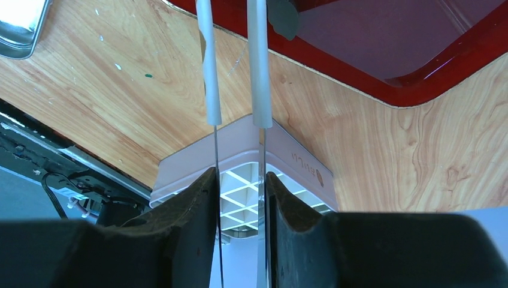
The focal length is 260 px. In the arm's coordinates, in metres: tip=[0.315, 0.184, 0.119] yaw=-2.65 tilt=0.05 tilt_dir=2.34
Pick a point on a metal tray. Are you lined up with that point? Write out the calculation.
Metal tray: at (23, 13)
Where the gripper would land: (242, 62)
Error right in the image ≈ -0.151 m
Error up in the image ≈ 0.044 m
Image right, in the arm's axes = (cos(yaw), sin(yaw)) = (cos(-2.65), sin(-2.65)) = (-0.882, -0.472)
Image up, in the arm's axes = (-sin(yaw), cos(yaw)) = (0.472, -0.882)
Move = error right × image right + error up × image up = -0.151 × (-0.882, -0.472) + 0.044 × (0.472, -0.882) = (0.154, 0.032) m
Target = tip + move = (0.315, 0.184) + (0.154, 0.032) = (0.469, 0.216) m
Length of the move = √(0.154² + 0.032²) = 0.157 m
Lined up (within 0.02 m)? 0.157 ≥ 0.02, so no
